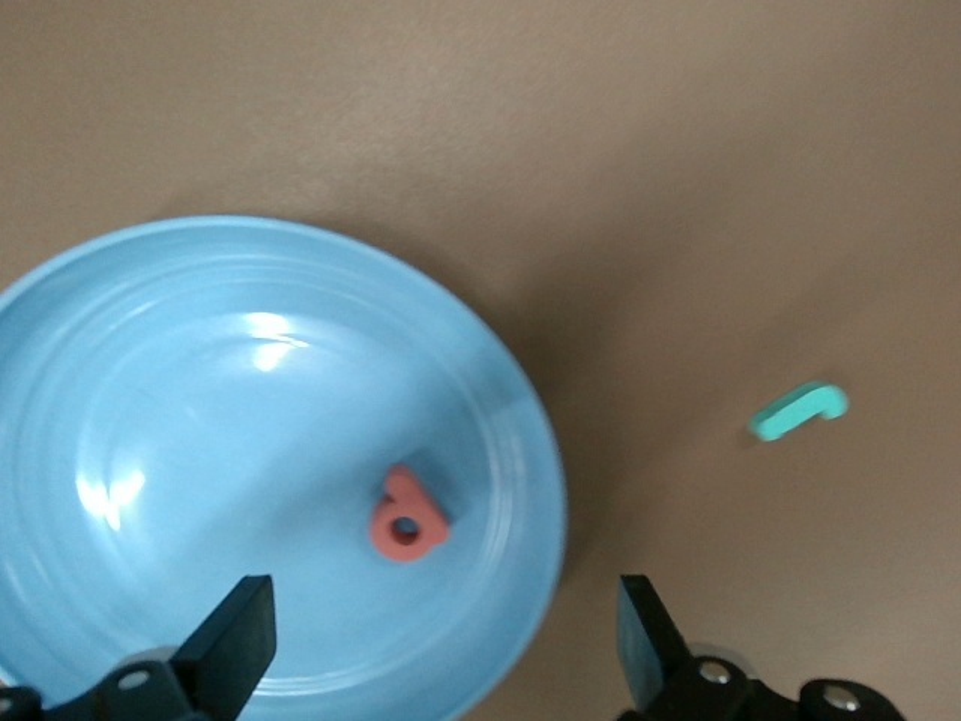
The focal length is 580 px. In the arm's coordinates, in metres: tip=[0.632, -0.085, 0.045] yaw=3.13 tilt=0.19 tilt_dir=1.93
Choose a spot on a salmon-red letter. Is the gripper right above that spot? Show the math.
Salmon-red letter: pixel (406, 518)
Going straight down, the gripper lands at: (447, 511)
Gap right in the picture ≈ -0.015 m
Gap up in the picture ≈ -0.002 m
Picture right, in the arm's axes = (cos(yaw), sin(yaw)) = (cos(3.13), sin(3.13)) = (-1.000, 0.012)
Picture up, in the arm's axes = (-sin(yaw), cos(yaw)) = (-0.012, -1.000)
Move = gap right × picture right + gap up × picture up = -0.015 × (-1.000, 0.012) + (-0.002) × (-0.012, -1.000) = (0.015, 0.002) m
Target = tip + move = (0.632, -0.085) + (0.015, 0.002) = (0.647, -0.083) m
Length of the move = √(0.015² + 0.002²) = 0.015 m
Lined up (within 0.02 m)? 0.015 < 0.02, so yes
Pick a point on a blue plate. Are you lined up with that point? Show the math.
Blue plate: pixel (179, 377)
Going straight down, the gripper lands at: (447, 511)
Gap right in the picture ≈ -0.086 m
Gap up in the picture ≈ 0.052 m
Picture right, in the arm's axes = (cos(yaw), sin(yaw)) = (cos(3.13), sin(3.13)) = (-1.000, 0.012)
Picture up, in the arm's axes = (-sin(yaw), cos(yaw)) = (-0.012, -1.000)
Move = gap right × picture right + gap up × picture up = -0.086 × (-1.000, 0.012) + 0.052 × (-0.012, -1.000) = (0.085, -0.053) m
Target = tip + move = (0.632, -0.085) + (0.085, -0.053) = (0.717, -0.138) m
Length of the move = √(0.085² + (-0.053)²) = 0.100 m
Lined up (within 0.02 m)? 0.100 ≥ 0.02, so no
